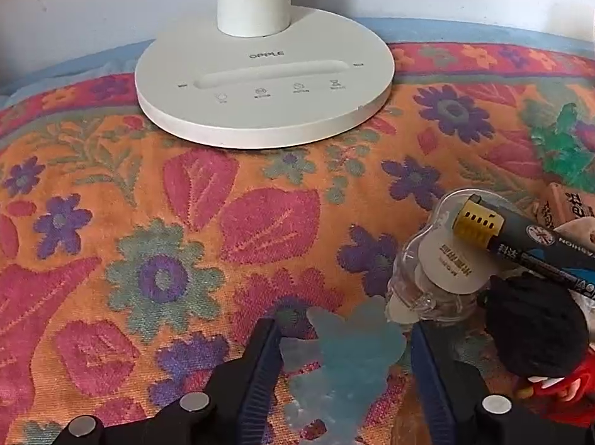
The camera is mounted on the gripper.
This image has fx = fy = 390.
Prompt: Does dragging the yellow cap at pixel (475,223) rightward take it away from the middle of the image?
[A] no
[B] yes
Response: B

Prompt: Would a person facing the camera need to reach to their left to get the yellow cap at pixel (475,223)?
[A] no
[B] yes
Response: B

